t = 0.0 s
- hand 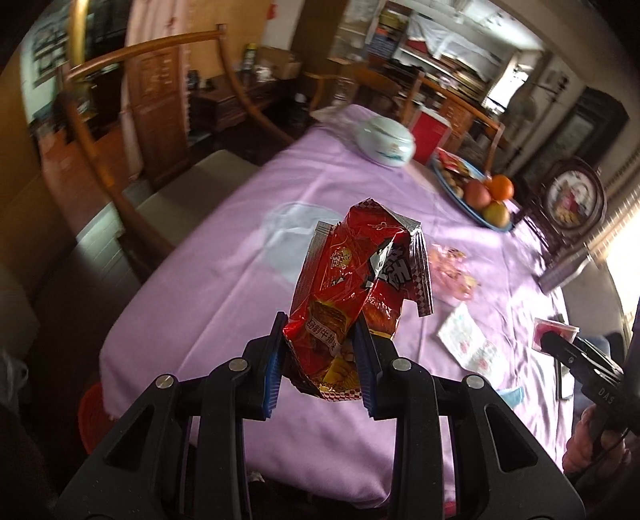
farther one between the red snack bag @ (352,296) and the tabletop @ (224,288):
The tabletop.
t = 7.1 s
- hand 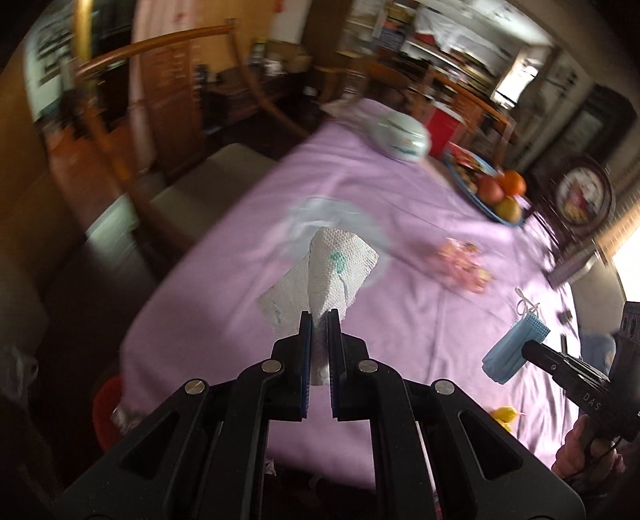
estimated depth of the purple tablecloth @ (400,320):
303 millimetres.
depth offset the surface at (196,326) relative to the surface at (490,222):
-271 millimetres.
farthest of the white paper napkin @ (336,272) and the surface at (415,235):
The surface at (415,235).
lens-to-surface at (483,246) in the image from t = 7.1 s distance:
443 millimetres.
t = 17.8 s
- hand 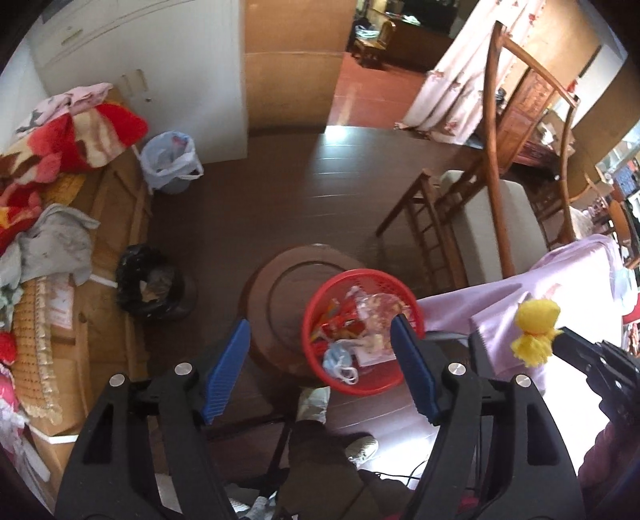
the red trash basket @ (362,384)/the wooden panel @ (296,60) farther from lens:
The wooden panel.
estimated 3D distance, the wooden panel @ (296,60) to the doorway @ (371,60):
1993 millimetres.
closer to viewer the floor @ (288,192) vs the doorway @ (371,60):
The floor.
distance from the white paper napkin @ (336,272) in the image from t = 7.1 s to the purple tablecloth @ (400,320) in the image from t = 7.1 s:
214 millimetres.
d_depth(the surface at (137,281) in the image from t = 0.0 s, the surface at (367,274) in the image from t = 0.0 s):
827 millimetres.
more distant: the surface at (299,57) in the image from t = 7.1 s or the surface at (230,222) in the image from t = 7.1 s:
The surface at (299,57) in the image from t = 7.1 s.
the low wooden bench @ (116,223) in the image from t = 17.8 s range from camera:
635 millimetres.
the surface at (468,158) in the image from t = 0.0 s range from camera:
2237 millimetres.
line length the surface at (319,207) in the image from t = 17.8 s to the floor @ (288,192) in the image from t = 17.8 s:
165 millimetres.
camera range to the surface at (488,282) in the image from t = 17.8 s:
532 millimetres.
